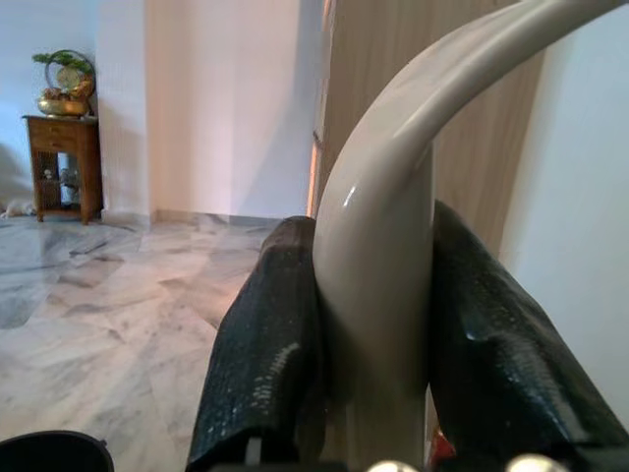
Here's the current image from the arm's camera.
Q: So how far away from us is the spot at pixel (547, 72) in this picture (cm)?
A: 80.6
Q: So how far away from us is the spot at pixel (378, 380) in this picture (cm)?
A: 7.1
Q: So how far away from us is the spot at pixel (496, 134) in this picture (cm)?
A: 83.4
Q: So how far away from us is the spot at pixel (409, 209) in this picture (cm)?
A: 6.2
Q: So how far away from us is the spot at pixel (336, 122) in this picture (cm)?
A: 84.0
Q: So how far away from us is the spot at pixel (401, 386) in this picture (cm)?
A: 7.1
